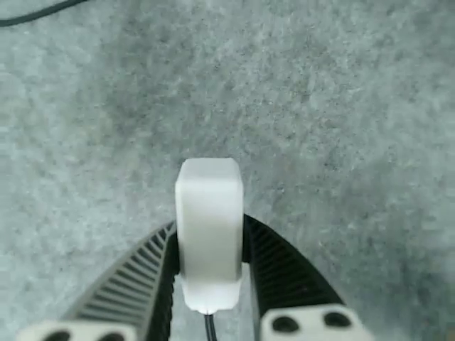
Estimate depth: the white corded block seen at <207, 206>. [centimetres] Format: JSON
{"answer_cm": 10.9}
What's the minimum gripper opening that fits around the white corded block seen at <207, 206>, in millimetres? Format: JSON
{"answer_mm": 23}
